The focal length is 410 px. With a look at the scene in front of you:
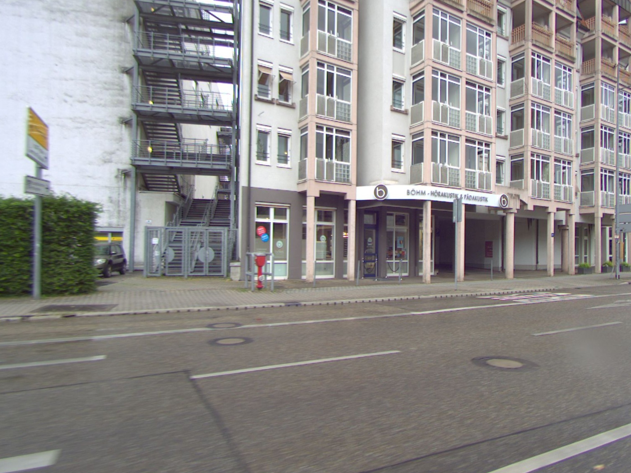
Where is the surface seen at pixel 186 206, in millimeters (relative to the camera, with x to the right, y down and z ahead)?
(-8593, -1945, 28107)

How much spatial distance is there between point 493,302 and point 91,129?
23499mm

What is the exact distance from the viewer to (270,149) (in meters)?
18.5

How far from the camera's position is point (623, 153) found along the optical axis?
2713 centimetres

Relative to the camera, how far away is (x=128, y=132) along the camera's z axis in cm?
2482

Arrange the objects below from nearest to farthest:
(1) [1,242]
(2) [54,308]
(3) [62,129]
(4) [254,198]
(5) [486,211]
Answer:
(2) [54,308], (1) [1,242], (4) [254,198], (5) [486,211], (3) [62,129]

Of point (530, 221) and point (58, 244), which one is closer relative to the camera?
point (58, 244)

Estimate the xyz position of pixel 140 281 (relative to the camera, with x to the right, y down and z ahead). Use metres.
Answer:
(-6.45, 1.61, 15.72)

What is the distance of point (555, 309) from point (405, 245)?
481 inches

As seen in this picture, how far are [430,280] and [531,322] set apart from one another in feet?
32.7

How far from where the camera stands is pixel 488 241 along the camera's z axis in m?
28.3

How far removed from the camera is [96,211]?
12860mm

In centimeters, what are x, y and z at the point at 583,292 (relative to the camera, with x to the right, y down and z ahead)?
(978, 197, 1423)

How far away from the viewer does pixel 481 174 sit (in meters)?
20.1

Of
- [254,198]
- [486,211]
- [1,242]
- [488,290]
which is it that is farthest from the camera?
[486,211]

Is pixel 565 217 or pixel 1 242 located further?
pixel 565 217

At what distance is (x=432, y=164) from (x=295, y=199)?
648 cm

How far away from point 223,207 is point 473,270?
59.2ft

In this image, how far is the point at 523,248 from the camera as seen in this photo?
2758 cm

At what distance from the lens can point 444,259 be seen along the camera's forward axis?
1246 inches

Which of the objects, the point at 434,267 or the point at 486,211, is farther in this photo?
the point at 434,267

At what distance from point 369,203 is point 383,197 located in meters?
0.96

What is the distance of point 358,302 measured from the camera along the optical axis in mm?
12209
